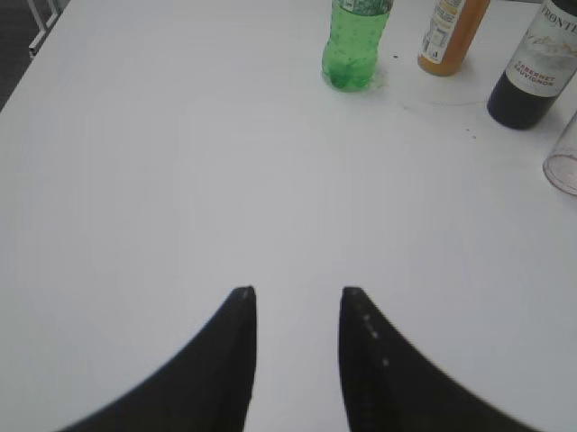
Q1. Give the vertical distance between the gripper's pointing direction and the orange juice bottle at (448, 36) in the hand-mounted camera view. [millimetres] Digits only. Count down as positive.
A1. -73

Q2. what correction lines the end effector up with the green soda bottle at (354, 45)? horizontal and vertical
[millimetres] Digits only. Positive means right and down.
A2. [57, -66]

Q3. Gripper-to-red wine at (534, 67) alignment offset, please. [millimetres] Digits only. Use signs: + is right and down.
A3. [210, -48]

Q4. sideways offset the orange juice bottle at (448, 36) vs gripper
[millimetres] Digits only. Use signs: + is right.
A4. 157

Q5. How far ahead of your fingertips is the green soda bottle at (354, 45), counting only the way the gripper faces in millimetres? Digits only.
A5. 356

Q6. How much does the wrist need to advance for the fingertips to be even with the red wine at (534, 67) in millimetres? Digits only.
A6. 310

